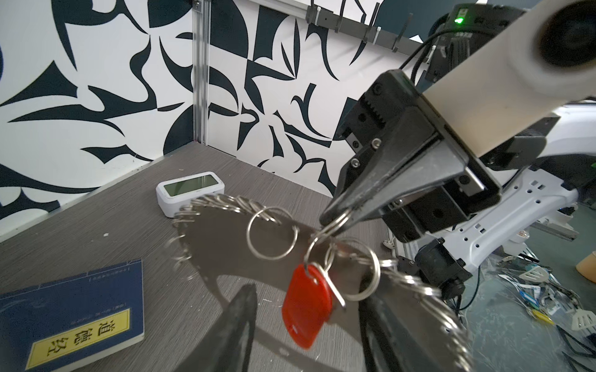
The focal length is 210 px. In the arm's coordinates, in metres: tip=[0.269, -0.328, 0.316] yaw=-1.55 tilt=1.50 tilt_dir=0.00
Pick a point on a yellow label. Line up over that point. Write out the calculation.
Yellow label: at (59, 345)
Going straight down, the gripper lands at: (303, 297)
Gap right in the picture ≈ -0.244 m
Gap up in the picture ≈ 0.074 m, ignoring height (the point only appears below the landing spot because of the viewpoint)
Picture right, in the arm's axes = (cos(yaw), sin(yaw)) = (cos(-1.55), sin(-1.55)) = (0.021, -1.000)
Picture up, in the arm's axes = (-sin(yaw), cos(yaw)) = (1.000, 0.021)
Move = gap right · picture right + gap up · picture up = -0.244 · (0.021, -1.000) + 0.074 · (1.000, 0.021) = (0.069, 0.246) m
Goal = tip + move = (0.269, -0.328) + (0.069, 0.246) = (0.338, -0.082) m
Distance to move = √(0.069² + 0.246²) = 0.255 m
Already lined up (within 0.02 m)? 0.255 ≥ 0.02, so no
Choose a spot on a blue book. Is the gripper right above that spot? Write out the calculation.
Blue book: at (69, 321)
Going straight down, the gripper lands at: (303, 297)
Gap right in the picture ≈ -0.254 m
Gap up in the picture ≈ 0.099 m, ignoring height (the point only appears below the landing spot because of the viewpoint)
Picture right, in the arm's axes = (cos(yaw), sin(yaw)) = (cos(-1.55), sin(-1.55)) = (0.021, -1.000)
Picture up, in the arm's axes = (-sin(yaw), cos(yaw)) = (1.000, 0.021)
Move = gap right · picture right + gap up · picture up = -0.254 · (0.021, -1.000) + 0.099 · (1.000, 0.021) = (0.094, 0.256) m
Goal = tip + move = (0.269, -0.328) + (0.094, 0.256) = (0.363, -0.072) m
Distance to move = √(0.094² + 0.256²) = 0.273 m
Lined up (within 0.02 m)? 0.273 ≥ 0.02, so no
